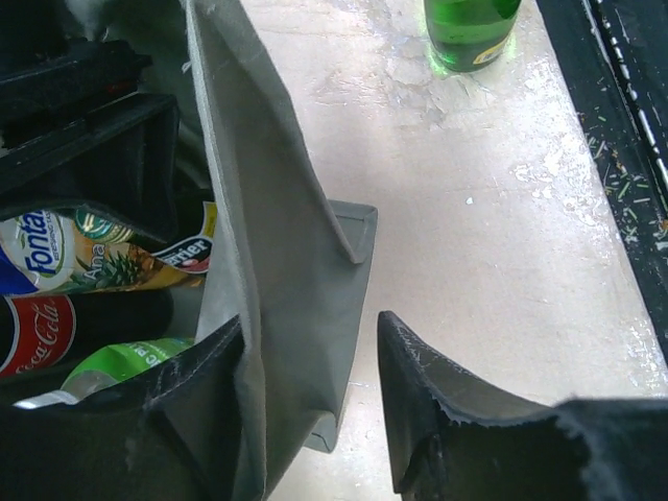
point (365, 346) observed depth = 35.0 cm
point (183, 361) camera depth = 9.6 cm
depth to point (617, 108) = 32.2 cm
distance camera to point (643, 187) = 31.7 cm
point (588, 79) depth from viewpoint = 32.6 cm
